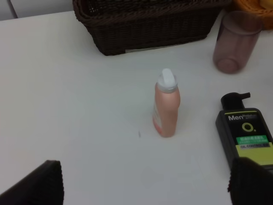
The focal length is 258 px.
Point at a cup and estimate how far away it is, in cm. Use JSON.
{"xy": [235, 43], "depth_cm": 43.4}
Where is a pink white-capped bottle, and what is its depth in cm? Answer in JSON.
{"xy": [167, 107], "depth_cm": 35.6}
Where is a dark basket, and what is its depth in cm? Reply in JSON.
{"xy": [149, 21], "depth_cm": 47.4}
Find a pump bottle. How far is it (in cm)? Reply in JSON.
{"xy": [245, 137], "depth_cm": 37.1}
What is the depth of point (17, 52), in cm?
54.8
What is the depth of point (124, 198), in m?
0.364
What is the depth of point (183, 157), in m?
0.399
